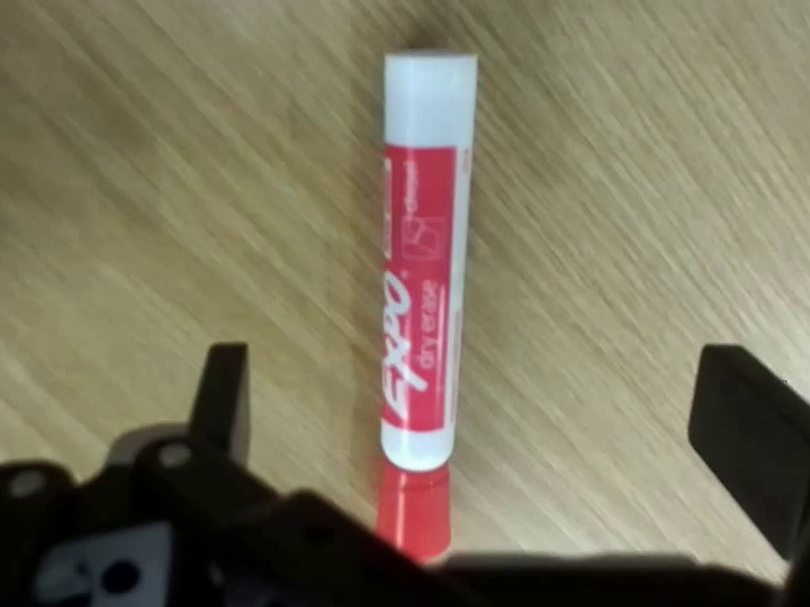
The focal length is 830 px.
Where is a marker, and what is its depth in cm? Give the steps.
Location: (421, 291)
Endpoints: (384, 305), (462, 306)
Apparent size = √((462 − 384)² + (306 − 305)²) = 78 px
True size ≈ 1.6 cm
Distance from the camera = focal length × true size / apparent size = 830 × 1.6 / 78 = 17.0 cm
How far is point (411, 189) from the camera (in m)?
0.16
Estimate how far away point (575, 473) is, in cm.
20.9
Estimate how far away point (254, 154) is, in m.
0.18
